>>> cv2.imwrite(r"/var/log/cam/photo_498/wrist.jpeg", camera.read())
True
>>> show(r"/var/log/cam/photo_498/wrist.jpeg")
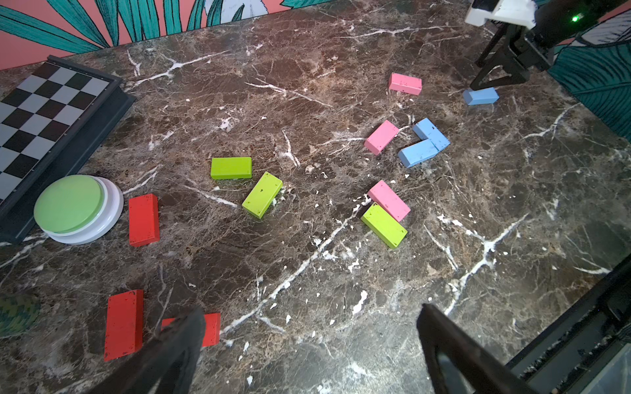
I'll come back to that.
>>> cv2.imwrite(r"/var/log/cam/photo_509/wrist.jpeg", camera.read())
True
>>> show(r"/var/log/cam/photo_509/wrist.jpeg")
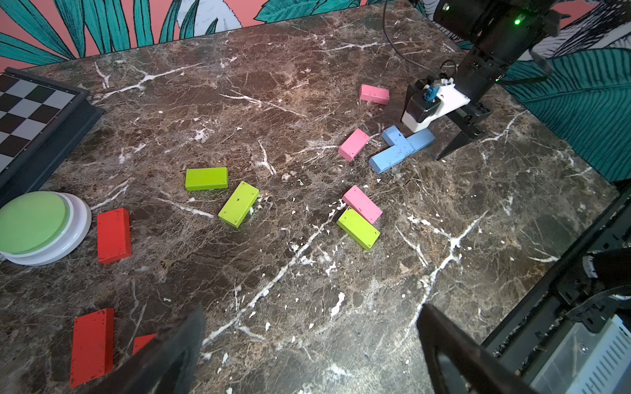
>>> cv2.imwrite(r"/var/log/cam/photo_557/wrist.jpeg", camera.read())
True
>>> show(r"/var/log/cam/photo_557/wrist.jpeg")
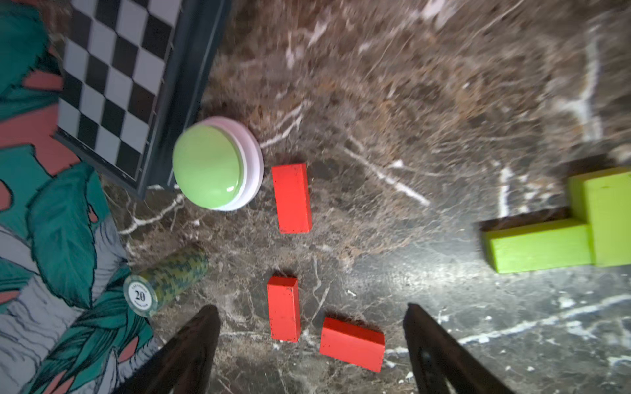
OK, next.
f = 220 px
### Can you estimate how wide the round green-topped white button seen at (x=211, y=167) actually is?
I'd say 8.3 centimeters.

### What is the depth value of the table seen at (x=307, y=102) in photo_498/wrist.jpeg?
About 41.0 centimeters from the camera.

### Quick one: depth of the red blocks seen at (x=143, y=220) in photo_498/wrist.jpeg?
Estimated at 28.9 centimeters.

